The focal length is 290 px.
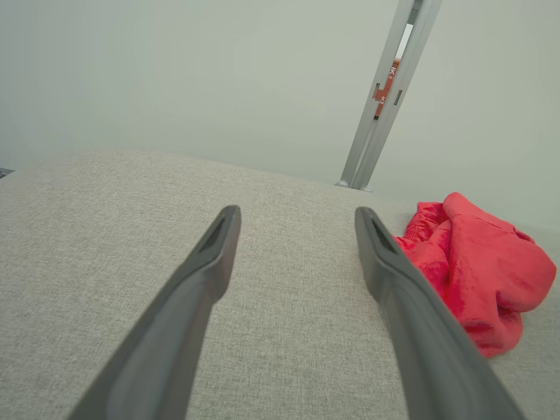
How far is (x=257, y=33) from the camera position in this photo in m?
0.603

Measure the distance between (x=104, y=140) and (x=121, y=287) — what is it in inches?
26.33

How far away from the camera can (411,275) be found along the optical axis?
7.4cm

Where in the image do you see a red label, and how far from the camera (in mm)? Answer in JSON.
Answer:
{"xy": [384, 93], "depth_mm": 656}

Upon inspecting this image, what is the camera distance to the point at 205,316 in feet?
0.252

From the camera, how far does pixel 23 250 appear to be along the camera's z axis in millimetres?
241

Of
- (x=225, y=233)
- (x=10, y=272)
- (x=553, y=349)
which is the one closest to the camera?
(x=225, y=233)

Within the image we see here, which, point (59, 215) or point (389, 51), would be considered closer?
point (59, 215)

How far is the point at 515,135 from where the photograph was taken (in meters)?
0.682

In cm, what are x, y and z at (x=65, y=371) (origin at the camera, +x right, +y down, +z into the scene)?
(-13.1, 9.9, 17.4)

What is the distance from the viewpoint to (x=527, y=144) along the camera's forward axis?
0.693 meters

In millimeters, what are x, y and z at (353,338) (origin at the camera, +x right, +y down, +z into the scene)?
(58, 101, 225)

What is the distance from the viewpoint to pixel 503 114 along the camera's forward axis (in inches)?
25.85

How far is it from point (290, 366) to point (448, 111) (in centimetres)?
70.3

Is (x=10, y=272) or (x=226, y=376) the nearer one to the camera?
(x=226, y=376)

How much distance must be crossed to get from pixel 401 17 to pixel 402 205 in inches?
16.78

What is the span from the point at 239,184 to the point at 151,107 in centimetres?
46.0

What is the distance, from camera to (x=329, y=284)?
0.869ft
